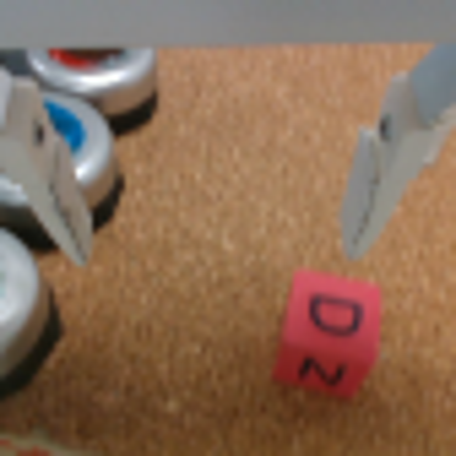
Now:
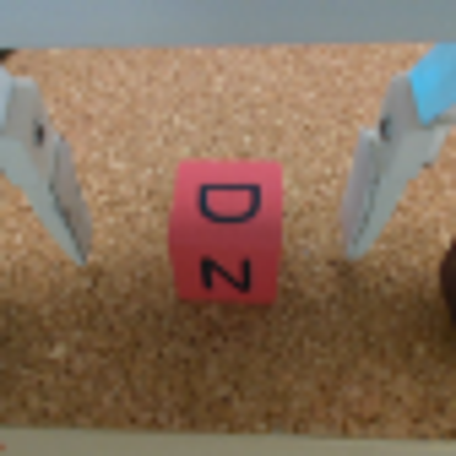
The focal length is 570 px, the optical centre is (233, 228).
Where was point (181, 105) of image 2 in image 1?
[285, 199]
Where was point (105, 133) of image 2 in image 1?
[220, 214]
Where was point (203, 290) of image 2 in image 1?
[297, 378]
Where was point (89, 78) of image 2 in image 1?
[209, 160]
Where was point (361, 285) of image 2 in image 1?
[426, 396]
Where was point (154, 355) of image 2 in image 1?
[249, 425]
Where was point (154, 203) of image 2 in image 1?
[256, 287]
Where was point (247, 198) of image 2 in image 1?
[350, 314]
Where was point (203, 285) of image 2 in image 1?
[298, 374]
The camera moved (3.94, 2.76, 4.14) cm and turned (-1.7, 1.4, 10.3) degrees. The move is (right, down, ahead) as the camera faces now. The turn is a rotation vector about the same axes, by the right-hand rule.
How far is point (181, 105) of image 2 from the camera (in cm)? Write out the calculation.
Match in image 1: (285, 199)
Lens distortion: small
With the camera's turn undone = (285, 199) rotated by (1.7, -1.4, -10.3) degrees = (264, 175)
Parallax in x = 264 − 181 = 83 px
Pixels from centre = 264 − 233 = 31 px
Depth = (focal length × move right − pixels from centre × move ahead) / parallax = (570 × 3.94 − 31 × 4.14) / 83 = (2245.8 − 128.34) / 83 = 2117.46 / 83 = 25.5 cm
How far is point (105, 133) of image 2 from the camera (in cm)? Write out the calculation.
Match in image 1: (220, 214)
Lens distortion: small
With the camera's turn undone = (220, 214) rotated by (1.7, -1.4, -10.3) degrees = (202, 201)
Parallax in x = 202 − 105 = 97 px
Pixels from centre = 202 − 233 = -31 px
Depth = (focal length × move right − pixels from centre × move ahead) / parallax = (570 × 3.94 − (-31) × 4.14) / 97 = (2245.8 − (-128.34)) / 97 = 2374.14 / 97 = 24.5 cm
